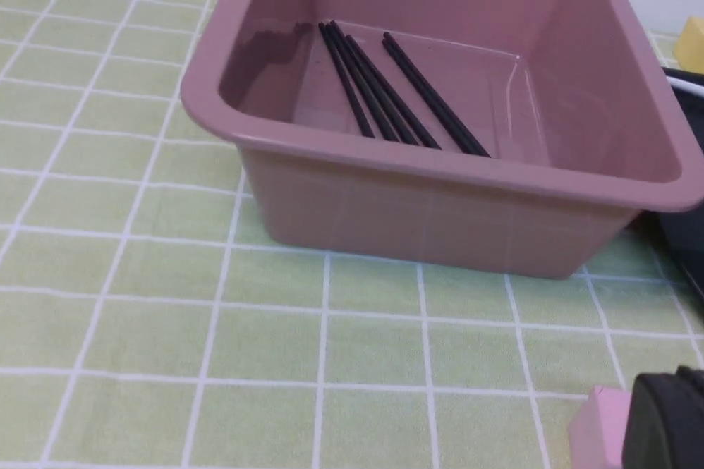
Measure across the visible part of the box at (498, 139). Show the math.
True span ≈ 21.0 cm
Edges: (226, 139), (695, 139)
Apparent span = 695 − 226 = 469 px
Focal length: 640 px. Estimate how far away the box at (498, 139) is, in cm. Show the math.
Distance from the camera = focal length × true span ÷ apparent span = 640 × 21.0 ÷ 469 = 28.7 cm
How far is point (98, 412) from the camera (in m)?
0.245
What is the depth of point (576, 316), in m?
0.329
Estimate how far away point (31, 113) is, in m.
0.358
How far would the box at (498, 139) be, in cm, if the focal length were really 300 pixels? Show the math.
Distance from the camera = focal length × true span ÷ apparent span = 300 × 21.0 ÷ 469 = 13.4 cm
